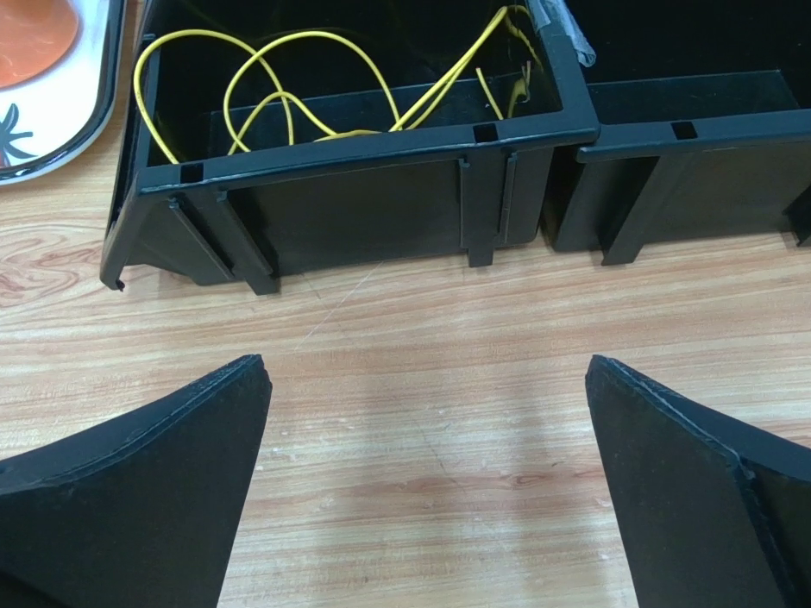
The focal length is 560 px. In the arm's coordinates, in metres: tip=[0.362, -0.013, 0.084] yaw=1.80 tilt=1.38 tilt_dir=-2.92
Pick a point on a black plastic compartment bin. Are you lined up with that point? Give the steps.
Black plastic compartment bin: pixel (352, 194)
Spot straight below the gripper: (429, 441)
Offset right in the image ≈ -0.024 m
Offset up in the image ≈ 0.064 m
Image right, in the arm's axes = (cos(yaw), sin(yaw)) = (cos(1.80), sin(1.80)) = (-0.227, 0.974)
Image up, in the arm's axes = (-sin(yaw), cos(yaw)) = (-0.974, -0.227)
Move = offset right * image right + offset up * image up = -0.024 * (-0.227, 0.974) + 0.064 * (-0.974, -0.227) = (-0.057, -0.038) m
Goal = tip + move = (0.362, -0.013) + (-0.057, -0.038) = (0.305, -0.051) m
Length of the move = sqrt((-0.057)^2 + (-0.038)^2) = 0.069 m
Lined up (within 0.02 m)? 0.069 >= 0.02, so no
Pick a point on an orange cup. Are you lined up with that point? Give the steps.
Orange cup: pixel (2, 33)
Spot straight below the gripper: (429, 441)
Offset right in the image ≈ -0.203 m
Offset up in the image ≈ 0.186 m
Image right, in the arm's axes = (cos(yaw), sin(yaw)) = (cos(1.80), sin(1.80)) = (-0.227, 0.974)
Image up, in the arm's axes = (-sin(yaw), cos(yaw)) = (-0.974, -0.227)
Move = offset right * image right + offset up * image up = -0.203 * (-0.227, 0.974) + 0.186 * (-0.974, -0.227) = (-0.135, -0.240) m
Goal = tip + move = (0.362, -0.013) + (-0.135, -0.240) = (0.227, -0.253) m
Length of the move = sqrt((-0.135)^2 + (-0.240)^2) = 0.275 m
Lined up (within 0.02 m)? 0.275 >= 0.02, so no
